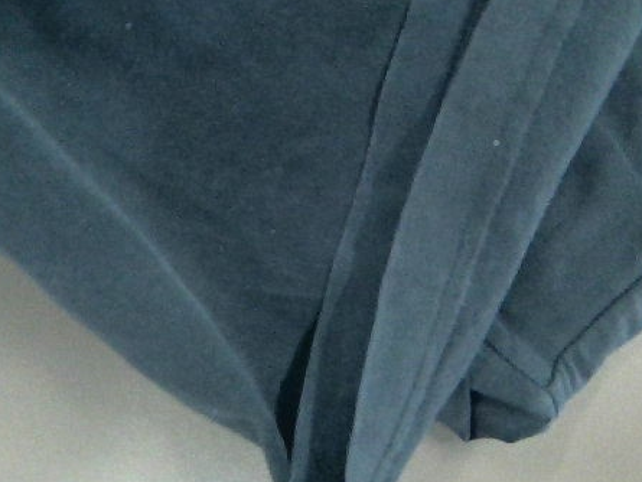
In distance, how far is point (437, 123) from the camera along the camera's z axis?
16.6 cm

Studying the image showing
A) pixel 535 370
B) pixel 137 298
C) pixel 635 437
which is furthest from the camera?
pixel 635 437

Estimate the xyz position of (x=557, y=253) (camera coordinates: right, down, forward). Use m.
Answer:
(0.067, 0.003, 0.189)

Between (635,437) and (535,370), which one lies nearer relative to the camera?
(535,370)

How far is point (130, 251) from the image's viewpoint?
0.157 metres

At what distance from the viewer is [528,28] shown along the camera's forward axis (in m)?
0.162

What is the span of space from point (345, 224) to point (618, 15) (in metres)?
0.086

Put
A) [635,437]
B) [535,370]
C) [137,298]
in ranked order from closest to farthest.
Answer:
[137,298] → [535,370] → [635,437]

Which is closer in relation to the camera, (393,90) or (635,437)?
(393,90)

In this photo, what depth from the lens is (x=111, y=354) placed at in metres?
0.177

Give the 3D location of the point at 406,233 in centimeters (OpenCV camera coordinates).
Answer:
(2.1, -0.2, 16.7)

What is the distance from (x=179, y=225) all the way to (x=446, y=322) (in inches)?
2.79

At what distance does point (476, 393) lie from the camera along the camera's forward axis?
0.600 feet

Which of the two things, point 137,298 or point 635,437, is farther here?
point 635,437

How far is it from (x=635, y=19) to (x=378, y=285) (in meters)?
0.094

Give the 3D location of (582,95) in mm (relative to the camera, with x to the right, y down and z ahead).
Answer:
(65, -36, 166)

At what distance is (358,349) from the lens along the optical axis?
6.59 inches

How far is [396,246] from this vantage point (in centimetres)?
16.8

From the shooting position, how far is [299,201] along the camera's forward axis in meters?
0.174

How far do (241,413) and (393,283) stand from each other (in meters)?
0.049

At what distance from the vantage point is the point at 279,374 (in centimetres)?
17.1

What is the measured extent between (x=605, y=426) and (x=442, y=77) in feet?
0.392

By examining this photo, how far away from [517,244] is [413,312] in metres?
0.031
